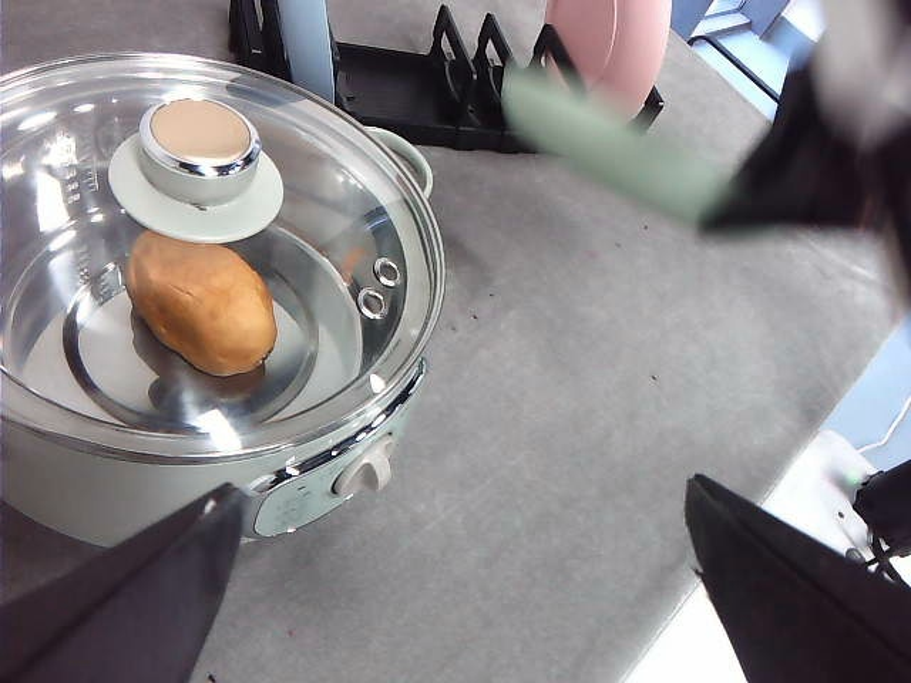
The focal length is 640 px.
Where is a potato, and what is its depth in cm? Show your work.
Location: (197, 295)
Endpoints: (167, 345), (234, 254)
Apparent span = sqrt((234 - 167)^2 + (345 - 254)^2) = 113 px
Actual span: about 6.2 cm
Distance = focal length * actual span / apparent span = 640 * 6.2 / 113 = 35.1 cm
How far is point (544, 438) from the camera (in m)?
0.48
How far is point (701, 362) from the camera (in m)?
0.59
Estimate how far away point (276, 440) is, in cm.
27.2
